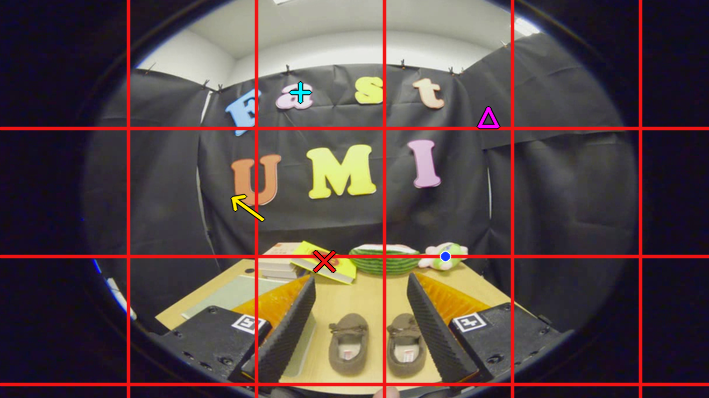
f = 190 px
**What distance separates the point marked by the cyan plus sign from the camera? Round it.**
111 cm

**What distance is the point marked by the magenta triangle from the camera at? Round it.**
95 cm

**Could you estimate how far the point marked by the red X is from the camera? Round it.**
74 cm

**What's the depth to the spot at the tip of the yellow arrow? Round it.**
103 cm

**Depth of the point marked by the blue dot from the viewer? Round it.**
70 cm

